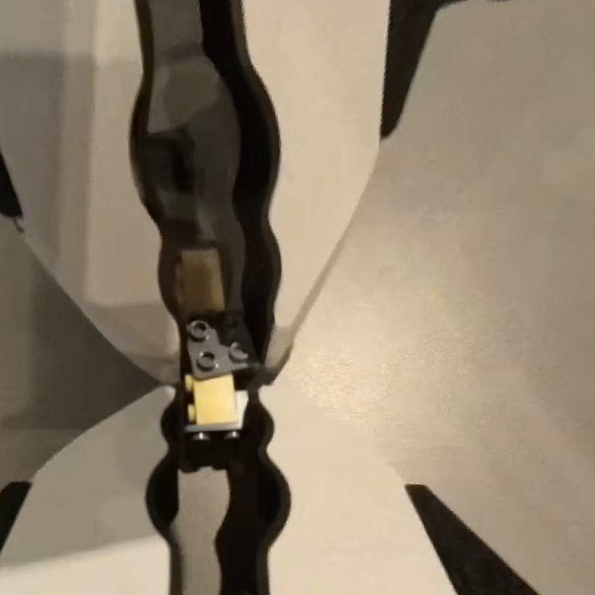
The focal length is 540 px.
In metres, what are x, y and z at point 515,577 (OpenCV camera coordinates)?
(0.031, 0.041, 0.076)

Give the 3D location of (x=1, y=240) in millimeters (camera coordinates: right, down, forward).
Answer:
(-90, -17, 161)

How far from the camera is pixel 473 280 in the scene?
0.174m

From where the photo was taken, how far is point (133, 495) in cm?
8.3

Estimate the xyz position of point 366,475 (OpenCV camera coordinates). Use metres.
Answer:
(0.012, 0.033, 0.095)

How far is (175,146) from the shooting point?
185 mm

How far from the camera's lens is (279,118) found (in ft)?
0.349

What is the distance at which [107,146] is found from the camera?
0.319 ft

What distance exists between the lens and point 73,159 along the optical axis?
0.095m

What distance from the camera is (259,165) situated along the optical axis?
114mm

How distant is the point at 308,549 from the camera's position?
0.250ft

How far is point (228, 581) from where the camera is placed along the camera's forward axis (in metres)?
0.121
